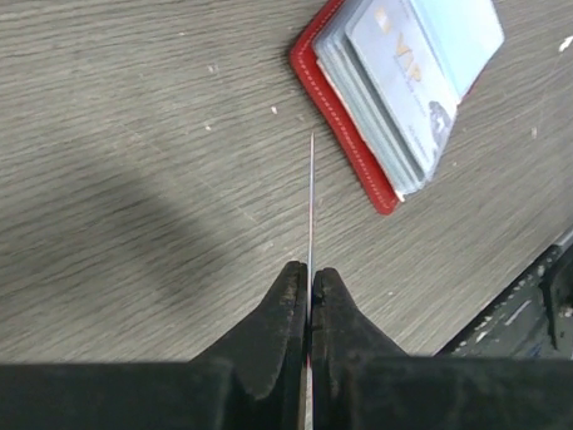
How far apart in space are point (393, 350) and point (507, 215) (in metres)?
0.323

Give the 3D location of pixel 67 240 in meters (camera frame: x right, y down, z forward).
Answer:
(-0.072, 0.008, 0.181)

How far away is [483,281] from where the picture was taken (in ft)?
1.191

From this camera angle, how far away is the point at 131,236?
0.196 meters

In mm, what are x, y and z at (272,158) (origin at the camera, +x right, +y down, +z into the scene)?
(-6, -24, 235)

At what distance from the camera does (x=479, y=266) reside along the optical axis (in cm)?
35.8

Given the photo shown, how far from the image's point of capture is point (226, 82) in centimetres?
21.6

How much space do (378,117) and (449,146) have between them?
9.5cm

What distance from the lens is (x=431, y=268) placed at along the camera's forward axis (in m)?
0.321

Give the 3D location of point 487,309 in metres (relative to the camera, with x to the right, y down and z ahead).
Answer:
(0.142, 0.066, 0.376)

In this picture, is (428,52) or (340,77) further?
(428,52)

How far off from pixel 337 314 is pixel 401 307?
0.211 metres

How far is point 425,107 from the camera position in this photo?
27.5 cm

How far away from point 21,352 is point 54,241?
3.6 centimetres

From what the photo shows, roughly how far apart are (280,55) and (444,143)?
110 millimetres

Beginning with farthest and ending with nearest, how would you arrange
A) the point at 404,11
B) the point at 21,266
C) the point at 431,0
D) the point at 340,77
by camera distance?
the point at 431,0 > the point at 404,11 > the point at 340,77 > the point at 21,266

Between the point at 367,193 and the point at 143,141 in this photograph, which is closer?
the point at 143,141

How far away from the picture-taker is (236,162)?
0.730 ft

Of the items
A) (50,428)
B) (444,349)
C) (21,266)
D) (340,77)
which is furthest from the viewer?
(444,349)

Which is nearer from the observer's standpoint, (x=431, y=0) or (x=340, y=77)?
(x=340, y=77)

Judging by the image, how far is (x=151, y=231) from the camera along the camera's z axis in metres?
0.201

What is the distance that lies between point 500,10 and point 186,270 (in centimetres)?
27.8

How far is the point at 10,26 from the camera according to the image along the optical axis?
0.165 meters
